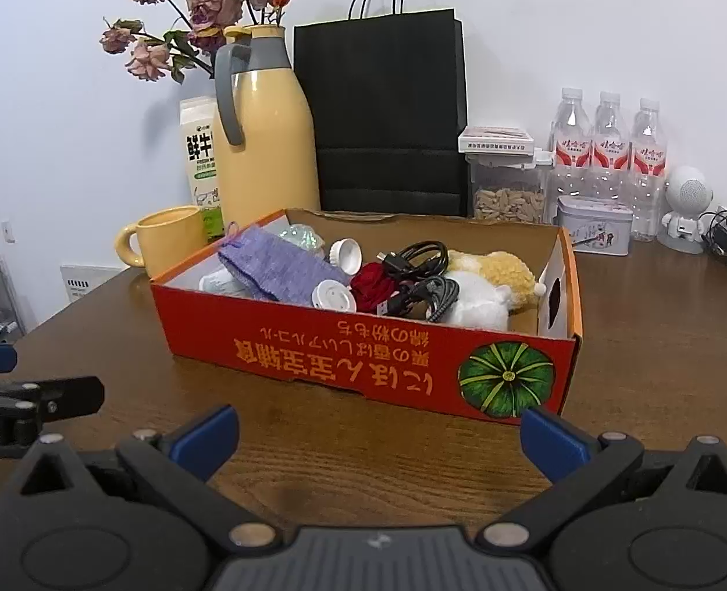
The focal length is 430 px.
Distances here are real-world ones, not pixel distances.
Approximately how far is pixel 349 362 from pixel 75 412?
0.572 feet

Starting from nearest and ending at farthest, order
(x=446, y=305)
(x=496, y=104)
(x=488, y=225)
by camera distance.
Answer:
(x=446, y=305) → (x=488, y=225) → (x=496, y=104)

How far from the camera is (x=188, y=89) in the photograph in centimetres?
77.2

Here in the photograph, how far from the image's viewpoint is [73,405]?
0.532 ft

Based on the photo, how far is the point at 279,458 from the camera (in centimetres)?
25.1

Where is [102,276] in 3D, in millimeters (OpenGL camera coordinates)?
(-762, 59, -1094)

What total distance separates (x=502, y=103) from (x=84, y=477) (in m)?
0.703

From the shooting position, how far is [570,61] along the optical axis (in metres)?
0.545

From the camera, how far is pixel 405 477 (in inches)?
9.14

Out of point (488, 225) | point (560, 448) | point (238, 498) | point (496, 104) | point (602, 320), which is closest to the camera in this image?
point (560, 448)

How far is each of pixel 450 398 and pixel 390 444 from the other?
0.158ft

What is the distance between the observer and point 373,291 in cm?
36.8

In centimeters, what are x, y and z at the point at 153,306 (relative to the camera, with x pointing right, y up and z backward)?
(-24.6, -1.1, -46.4)

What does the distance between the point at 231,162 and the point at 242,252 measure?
9.83 inches

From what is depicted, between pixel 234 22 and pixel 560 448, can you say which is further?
pixel 234 22

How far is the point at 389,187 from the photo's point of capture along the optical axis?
61.6 cm

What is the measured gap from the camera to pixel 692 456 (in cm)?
6.6

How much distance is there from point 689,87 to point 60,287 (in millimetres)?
1740

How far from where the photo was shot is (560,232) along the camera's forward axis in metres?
0.396

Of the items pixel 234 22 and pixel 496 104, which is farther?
pixel 496 104

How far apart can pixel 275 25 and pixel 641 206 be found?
1.919 ft

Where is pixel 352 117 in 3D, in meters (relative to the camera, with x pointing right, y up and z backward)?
(-0.018, 0.261, -0.600)

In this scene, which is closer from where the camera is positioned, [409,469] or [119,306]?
[409,469]
